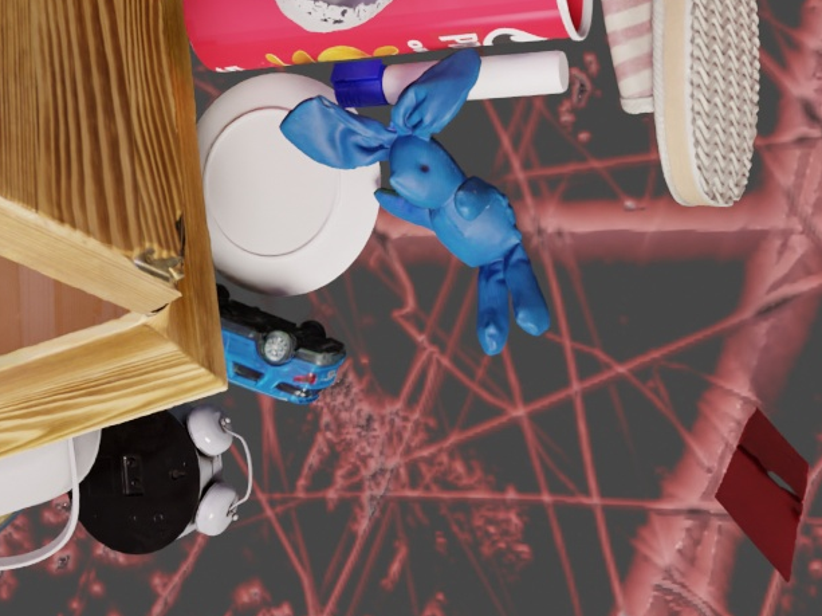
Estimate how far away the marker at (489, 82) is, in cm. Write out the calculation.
Opposite edges: (332, 86), (569, 70)
True span across the view: about 13.4 cm
Span in pixels = sqrt((569 - 332)^2 + (86 - 70)^2) = 238 px
Focal length: about 1230 px
Distance = focal length * true span / span in pixels = 1230 * 13.4 / 238 = 69.3 cm
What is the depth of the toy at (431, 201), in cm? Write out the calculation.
Opposite edges: (407, 85), (494, 355)
True span across the view: about 15.4 cm
Span in pixels = sqrt((494 - 407)^2 + (355 - 85)^2) = 284 px
Distance = focal length * true span / span in pixels = 1230 * 15.4 / 284 = 66.7 cm
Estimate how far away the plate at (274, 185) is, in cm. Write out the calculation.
Opposite edges: (288, 73), (288, 296)
True span across the view: about 13.4 cm
Span in pixels = 296 - 73 = 223 px
Distance = focal length * true span / span in pixels = 1230 * 13.4 / 223 = 73.9 cm
